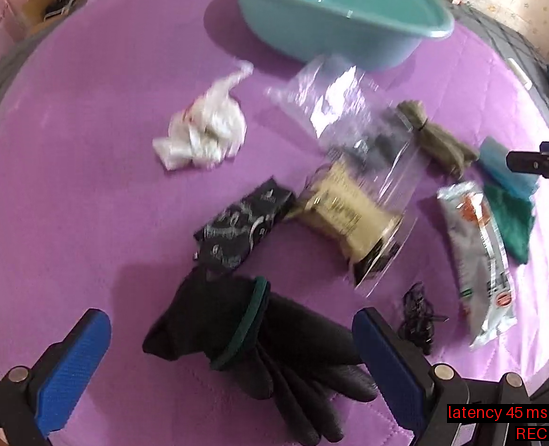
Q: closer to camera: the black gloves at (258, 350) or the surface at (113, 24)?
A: The black gloves at (258, 350)
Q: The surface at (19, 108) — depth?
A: ~0.211 m
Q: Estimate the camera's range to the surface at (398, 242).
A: ~0.204 m
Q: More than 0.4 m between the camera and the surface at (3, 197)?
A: No
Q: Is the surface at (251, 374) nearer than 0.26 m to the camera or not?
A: Yes
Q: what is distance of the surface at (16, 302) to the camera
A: ~0.156 m
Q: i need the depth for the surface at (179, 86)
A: ~0.246 m
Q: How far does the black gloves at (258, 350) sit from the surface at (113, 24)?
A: ~0.410 m
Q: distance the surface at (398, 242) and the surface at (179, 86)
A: ~0.236 m
